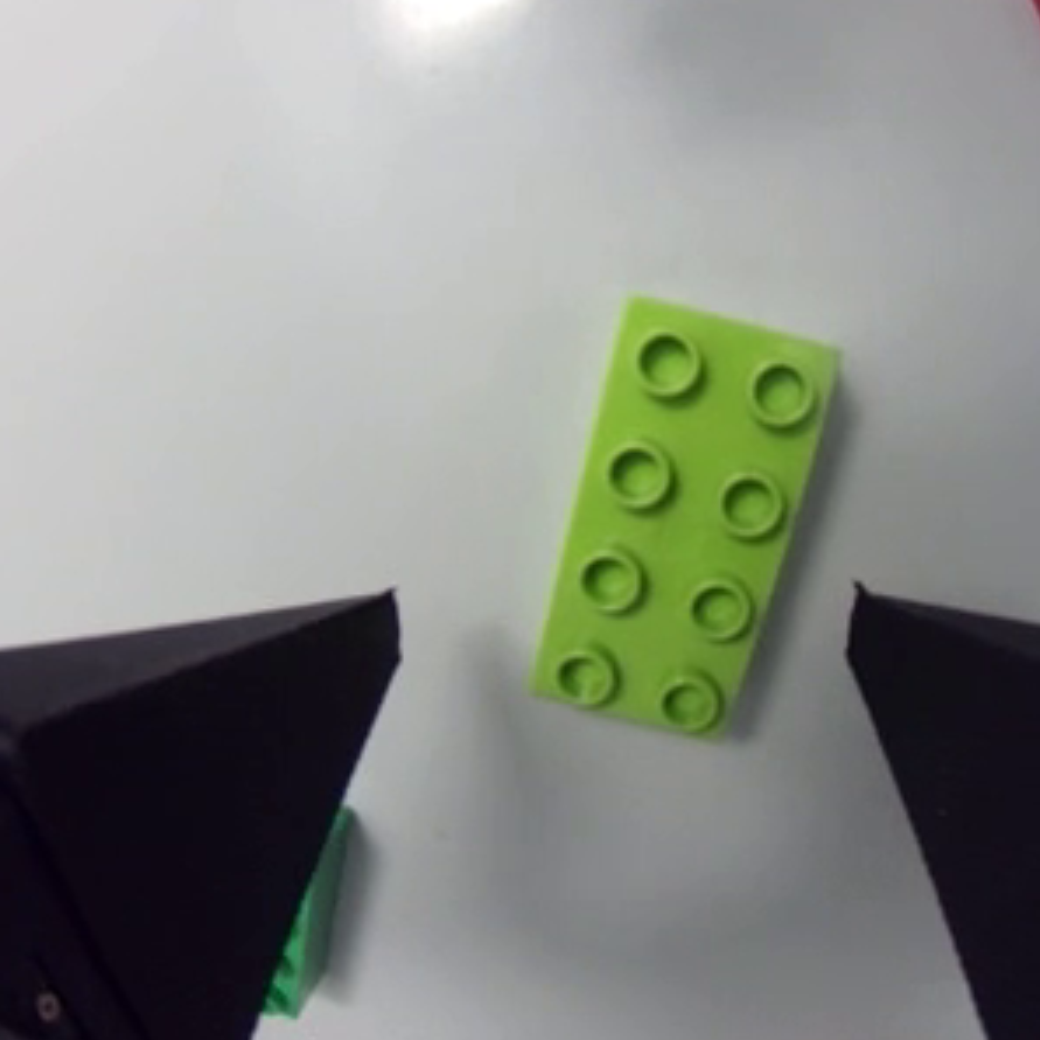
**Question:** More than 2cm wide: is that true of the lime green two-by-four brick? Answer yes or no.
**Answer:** Yes.

